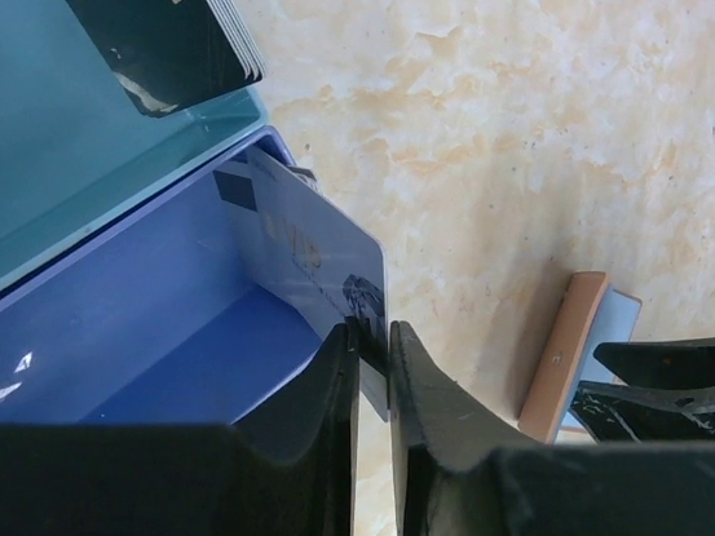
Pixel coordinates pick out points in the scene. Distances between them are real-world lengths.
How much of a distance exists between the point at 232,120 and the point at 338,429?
0.119 metres

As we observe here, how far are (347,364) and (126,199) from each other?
3.07 inches

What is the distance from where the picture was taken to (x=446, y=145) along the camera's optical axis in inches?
11.35

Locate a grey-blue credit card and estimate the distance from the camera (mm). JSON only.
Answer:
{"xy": [308, 243], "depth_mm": 167}

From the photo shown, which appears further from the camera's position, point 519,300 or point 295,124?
point 519,300

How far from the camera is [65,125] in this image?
0.198 metres

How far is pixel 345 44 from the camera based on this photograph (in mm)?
249

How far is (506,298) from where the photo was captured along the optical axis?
333 millimetres

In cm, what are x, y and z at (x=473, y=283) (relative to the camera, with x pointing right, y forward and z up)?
(6.6, 31.8, -0.9)

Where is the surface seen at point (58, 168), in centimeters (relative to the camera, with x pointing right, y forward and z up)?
(-10.6, 20.0, 3.5)

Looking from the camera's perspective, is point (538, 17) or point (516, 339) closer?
point (538, 17)

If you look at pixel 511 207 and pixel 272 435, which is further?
pixel 511 207

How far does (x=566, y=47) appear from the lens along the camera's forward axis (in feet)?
1.039

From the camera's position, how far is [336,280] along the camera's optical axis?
0.511 ft

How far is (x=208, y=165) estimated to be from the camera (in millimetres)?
157

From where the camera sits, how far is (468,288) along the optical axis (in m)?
0.317

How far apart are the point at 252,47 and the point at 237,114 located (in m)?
0.036

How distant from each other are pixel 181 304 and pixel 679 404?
24.0 centimetres

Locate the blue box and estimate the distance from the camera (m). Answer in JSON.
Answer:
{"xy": [114, 327], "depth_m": 0.222}
